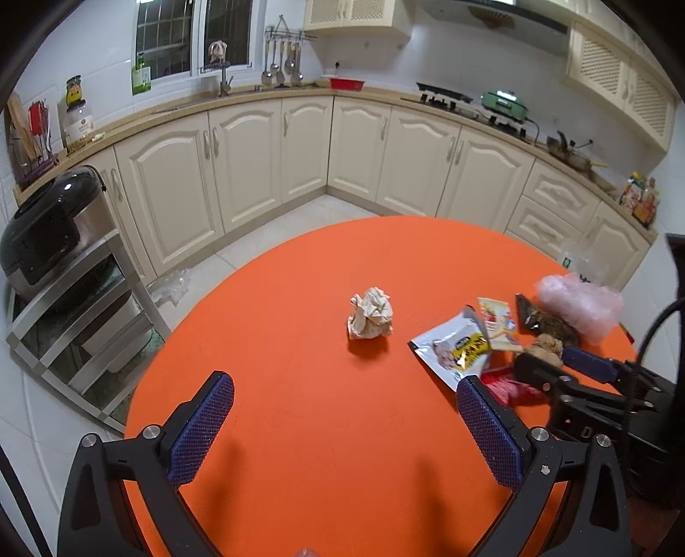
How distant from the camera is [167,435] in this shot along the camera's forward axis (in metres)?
0.061

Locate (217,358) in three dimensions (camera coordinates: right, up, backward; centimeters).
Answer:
(-11.7, -6.6, -22.6)

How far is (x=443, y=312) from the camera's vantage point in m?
0.292

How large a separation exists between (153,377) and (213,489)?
4.64 inches

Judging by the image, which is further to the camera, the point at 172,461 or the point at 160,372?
the point at 160,372

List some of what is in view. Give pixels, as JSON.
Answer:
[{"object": "crumpled paper ball", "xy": [369, 313]}]

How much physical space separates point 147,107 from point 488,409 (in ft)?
5.166

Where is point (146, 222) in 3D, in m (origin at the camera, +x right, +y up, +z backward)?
(-0.716, 0.238, -0.771)

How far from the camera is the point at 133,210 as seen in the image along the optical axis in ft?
2.308

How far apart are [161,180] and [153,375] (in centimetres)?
84.7

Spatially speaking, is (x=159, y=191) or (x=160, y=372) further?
(x=159, y=191)

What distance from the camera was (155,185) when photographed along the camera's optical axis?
2.389 ft

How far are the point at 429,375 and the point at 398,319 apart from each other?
7.1cm

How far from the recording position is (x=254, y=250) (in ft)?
3.810

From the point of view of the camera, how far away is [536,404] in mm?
204

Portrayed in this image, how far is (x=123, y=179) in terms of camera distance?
617mm

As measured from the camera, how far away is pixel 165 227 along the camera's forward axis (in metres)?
0.843
